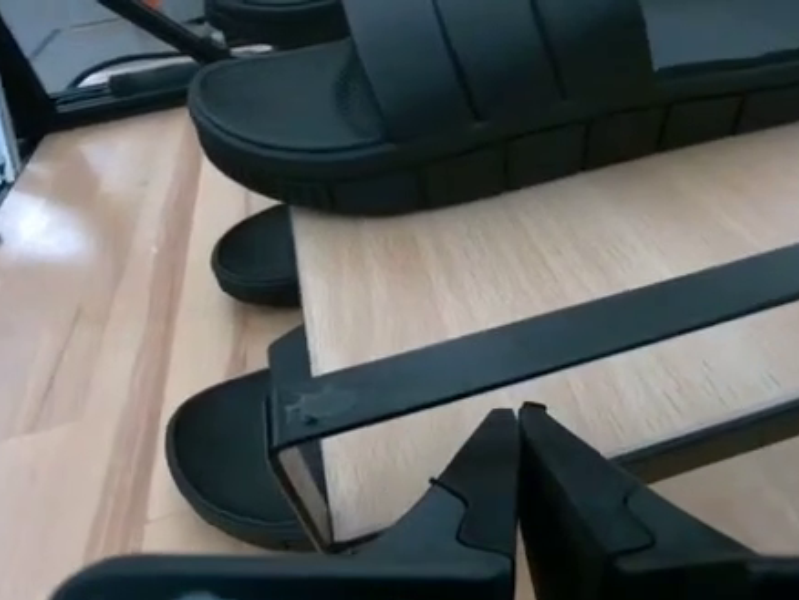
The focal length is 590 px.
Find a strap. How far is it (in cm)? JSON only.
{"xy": [394, 26], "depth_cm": 15.1}
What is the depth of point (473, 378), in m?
0.105
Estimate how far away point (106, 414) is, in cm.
32.2
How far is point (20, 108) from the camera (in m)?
0.587
